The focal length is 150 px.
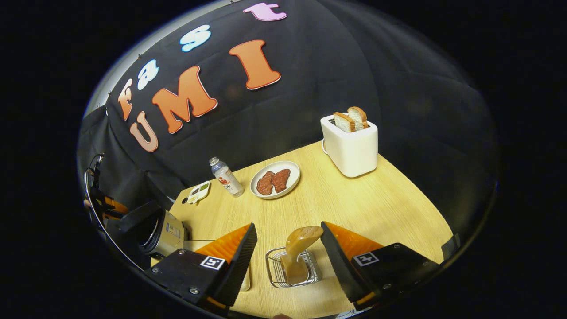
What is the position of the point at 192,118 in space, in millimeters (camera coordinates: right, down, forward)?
(-482, -263, 596)

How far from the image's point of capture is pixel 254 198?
0.500 metres

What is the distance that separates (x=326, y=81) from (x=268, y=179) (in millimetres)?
572

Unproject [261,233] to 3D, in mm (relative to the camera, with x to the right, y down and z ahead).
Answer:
(-64, 225, 353)

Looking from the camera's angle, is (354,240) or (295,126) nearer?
(354,240)

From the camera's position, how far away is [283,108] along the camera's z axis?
62.1 centimetres

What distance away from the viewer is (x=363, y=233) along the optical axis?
9.62 inches

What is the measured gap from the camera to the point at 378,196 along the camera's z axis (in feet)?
1.006

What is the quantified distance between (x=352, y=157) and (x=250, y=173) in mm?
482

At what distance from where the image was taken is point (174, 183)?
818 mm

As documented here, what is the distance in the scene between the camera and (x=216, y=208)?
0.529m

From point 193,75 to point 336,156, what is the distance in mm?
773

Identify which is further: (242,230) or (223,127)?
(223,127)

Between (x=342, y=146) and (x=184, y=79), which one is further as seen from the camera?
(x=184, y=79)

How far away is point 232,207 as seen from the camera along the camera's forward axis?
19.62 inches

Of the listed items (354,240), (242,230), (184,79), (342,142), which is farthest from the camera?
(184,79)

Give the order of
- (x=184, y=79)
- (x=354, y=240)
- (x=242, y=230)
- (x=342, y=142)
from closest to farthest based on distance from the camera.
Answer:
(x=354, y=240)
(x=242, y=230)
(x=342, y=142)
(x=184, y=79)

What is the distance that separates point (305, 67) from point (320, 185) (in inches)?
22.87

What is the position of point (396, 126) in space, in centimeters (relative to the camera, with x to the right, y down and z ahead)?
(56.9, -21.2, 53.4)

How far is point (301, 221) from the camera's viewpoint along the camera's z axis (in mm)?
345

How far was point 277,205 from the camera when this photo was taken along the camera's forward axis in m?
0.431

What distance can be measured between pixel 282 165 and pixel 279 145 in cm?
17.5

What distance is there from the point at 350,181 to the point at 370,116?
50.1cm
